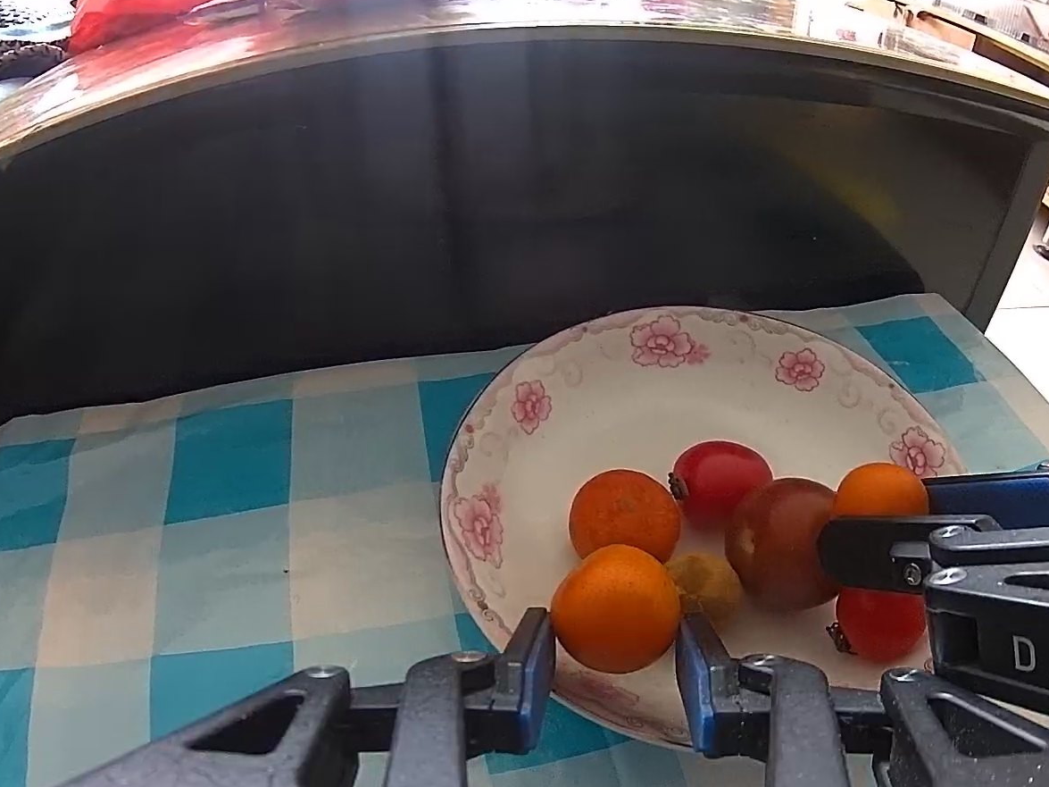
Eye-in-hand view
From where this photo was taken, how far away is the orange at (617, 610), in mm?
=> 139 millimeters.
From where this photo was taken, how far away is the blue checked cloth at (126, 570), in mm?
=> 199 millimeters.
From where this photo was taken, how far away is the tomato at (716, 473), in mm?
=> 215 millimeters.
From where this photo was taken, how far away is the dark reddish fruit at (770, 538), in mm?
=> 186 millimeters.
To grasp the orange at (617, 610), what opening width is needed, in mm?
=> 28 millimeters.
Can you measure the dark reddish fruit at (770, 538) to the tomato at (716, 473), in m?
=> 0.036 meters.
